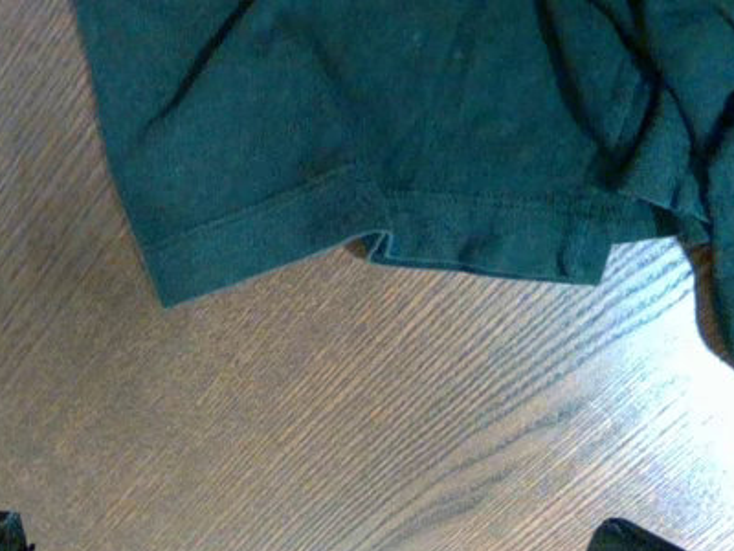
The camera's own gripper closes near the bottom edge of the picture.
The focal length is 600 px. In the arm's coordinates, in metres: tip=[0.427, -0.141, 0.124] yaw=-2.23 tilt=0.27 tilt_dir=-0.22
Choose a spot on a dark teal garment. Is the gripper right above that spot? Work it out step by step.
Dark teal garment: at (498, 136)
Going straight down, the gripper lands at: (348, 357)
Gap right in the image: about 0.048 m
Gap up in the image: about 0.078 m
Image right, in the arm's axes = (cos(yaw), sin(yaw)) = (cos(-2.23), sin(-2.23)) = (-0.612, -0.790)
Image up, in the arm's axes = (-sin(yaw), cos(yaw)) = (0.790, -0.612)
Move = gap right * image right + gap up * image up = 0.048 * (-0.612, -0.790) + 0.078 * (0.790, -0.612) = (0.032, -0.086) m
New position = tip + move = (0.427, -0.141) + (0.032, -0.086) = (0.459, -0.227) m
Length of the move = sqrt(0.032^2 + (-0.086)^2) = 0.092 m
Lined up (within 0.02 m)? 0.092 >= 0.02, so no
